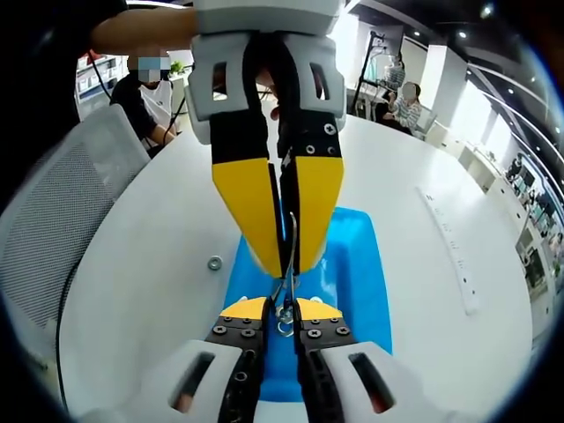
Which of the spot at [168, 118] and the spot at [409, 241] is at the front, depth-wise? The spot at [409, 241] is nearer the lens.
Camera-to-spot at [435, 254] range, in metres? It's roughly 0.217 m from the lens.
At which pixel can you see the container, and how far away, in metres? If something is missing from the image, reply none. [360, 286], 0.157 m
